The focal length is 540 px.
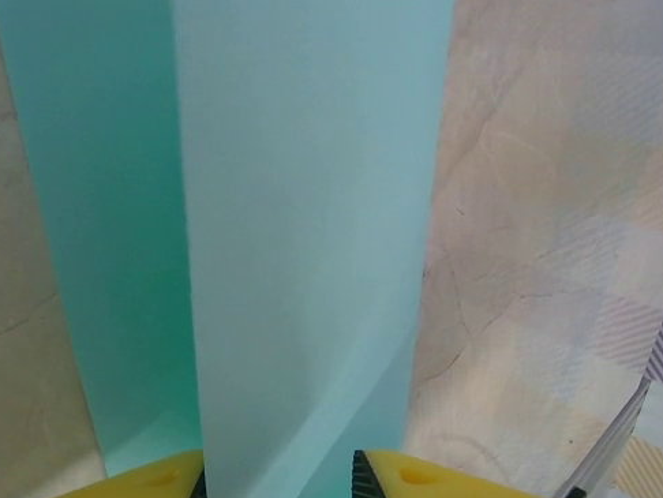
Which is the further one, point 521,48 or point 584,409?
point 584,409

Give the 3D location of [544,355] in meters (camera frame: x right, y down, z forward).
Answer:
(0.111, 0.056, 0.287)

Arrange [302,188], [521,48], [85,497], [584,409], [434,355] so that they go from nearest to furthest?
[85,497]
[302,188]
[521,48]
[434,355]
[584,409]

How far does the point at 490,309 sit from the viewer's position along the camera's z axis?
0.21m

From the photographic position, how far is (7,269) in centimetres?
7.1

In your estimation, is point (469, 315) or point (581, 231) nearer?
point (469, 315)

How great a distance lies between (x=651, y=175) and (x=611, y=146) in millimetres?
95

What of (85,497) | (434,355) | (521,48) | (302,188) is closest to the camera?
(85,497)

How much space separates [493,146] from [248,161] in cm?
10.1

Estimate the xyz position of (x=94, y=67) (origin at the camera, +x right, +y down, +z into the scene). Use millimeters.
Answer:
(-33, -25, 72)

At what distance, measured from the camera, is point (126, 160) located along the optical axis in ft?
0.26

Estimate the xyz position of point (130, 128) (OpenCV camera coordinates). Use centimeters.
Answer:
(-3.0, -1.8, 7.8)

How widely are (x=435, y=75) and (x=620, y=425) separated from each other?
57.8 centimetres

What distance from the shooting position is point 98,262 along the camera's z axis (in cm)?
8.1

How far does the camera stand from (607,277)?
33.4 centimetres

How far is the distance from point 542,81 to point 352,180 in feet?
0.32

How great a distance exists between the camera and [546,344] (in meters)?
0.28

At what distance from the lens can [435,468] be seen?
79 mm

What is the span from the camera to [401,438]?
18.4cm

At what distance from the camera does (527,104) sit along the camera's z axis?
178mm

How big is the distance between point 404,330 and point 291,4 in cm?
10.1

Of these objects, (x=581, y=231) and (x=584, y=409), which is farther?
(x=584, y=409)

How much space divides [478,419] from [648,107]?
0.18 meters
